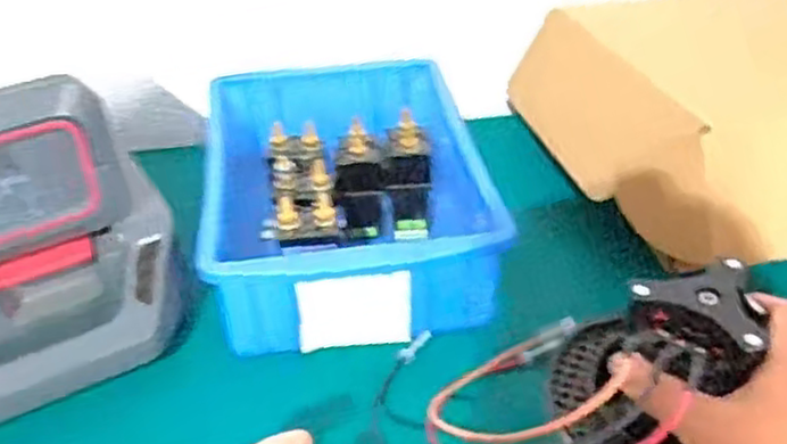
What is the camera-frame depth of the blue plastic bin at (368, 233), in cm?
56.2
